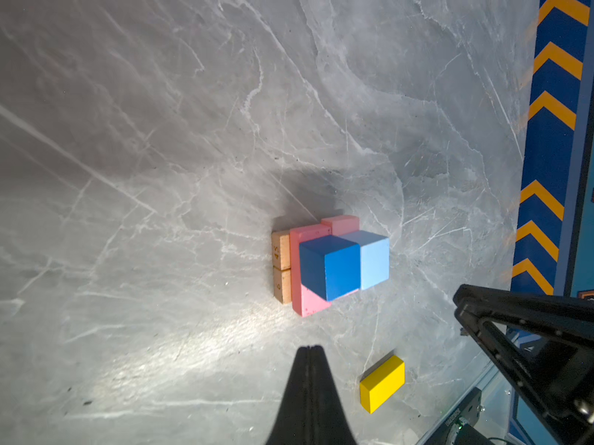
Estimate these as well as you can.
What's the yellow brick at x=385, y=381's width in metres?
0.036m

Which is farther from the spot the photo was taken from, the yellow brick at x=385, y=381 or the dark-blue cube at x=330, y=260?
the yellow brick

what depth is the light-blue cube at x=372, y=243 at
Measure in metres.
0.172m

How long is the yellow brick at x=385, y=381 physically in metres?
0.066m

